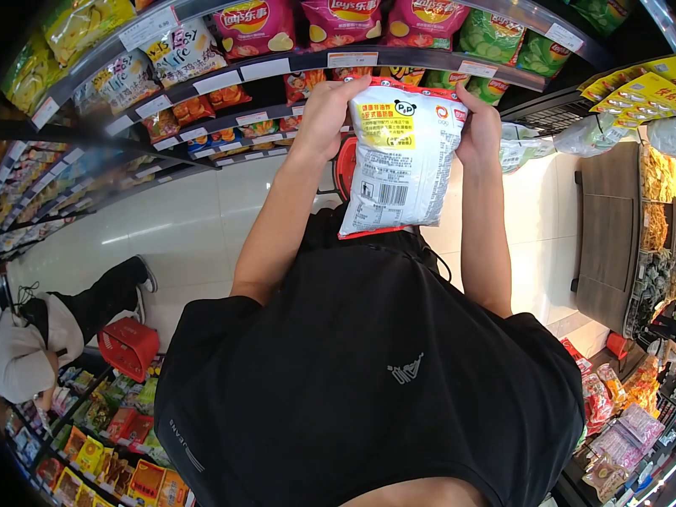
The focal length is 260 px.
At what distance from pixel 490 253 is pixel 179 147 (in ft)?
3.668

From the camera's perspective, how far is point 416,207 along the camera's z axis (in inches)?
12.73

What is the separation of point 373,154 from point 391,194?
53 mm

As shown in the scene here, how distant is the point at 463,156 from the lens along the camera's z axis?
308 mm

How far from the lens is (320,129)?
0.258 metres

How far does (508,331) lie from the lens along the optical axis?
22.3cm

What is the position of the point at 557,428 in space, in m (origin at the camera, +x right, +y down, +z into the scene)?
(0.182, 0.151, 0.120)

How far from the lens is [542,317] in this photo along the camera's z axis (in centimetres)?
161.5

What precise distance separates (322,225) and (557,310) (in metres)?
2.188

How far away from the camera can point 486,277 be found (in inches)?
13.63

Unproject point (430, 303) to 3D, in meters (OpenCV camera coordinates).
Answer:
(0.098, 0.054, 0.262)

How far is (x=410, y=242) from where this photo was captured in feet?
1.613

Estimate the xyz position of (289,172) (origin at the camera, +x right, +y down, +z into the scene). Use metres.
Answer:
(-0.057, -0.094, 0.289)

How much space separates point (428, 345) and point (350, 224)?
8.17 inches

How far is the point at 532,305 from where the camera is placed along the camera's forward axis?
164.4cm

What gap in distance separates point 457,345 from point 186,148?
1125 mm

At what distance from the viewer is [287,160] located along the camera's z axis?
11.33 inches
